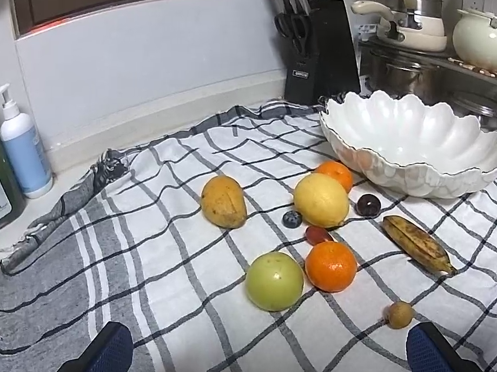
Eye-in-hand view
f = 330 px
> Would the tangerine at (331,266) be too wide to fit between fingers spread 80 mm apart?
no
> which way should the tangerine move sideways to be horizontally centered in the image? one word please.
left
